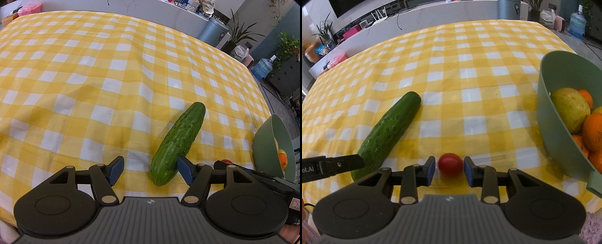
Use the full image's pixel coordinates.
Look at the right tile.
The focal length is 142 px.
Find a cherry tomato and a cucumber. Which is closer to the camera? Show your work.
Cherry tomato: at (450, 164), depth ≈ 13.2 cm
Cucumber: at (388, 130), depth ≈ 17.7 cm
Depths: 13.2 < 17.7
Closer: cherry tomato
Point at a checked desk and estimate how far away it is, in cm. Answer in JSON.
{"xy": [470, 75], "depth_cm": 24.3}
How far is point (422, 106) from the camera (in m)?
0.223
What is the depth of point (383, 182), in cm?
6.7
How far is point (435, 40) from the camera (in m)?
0.343
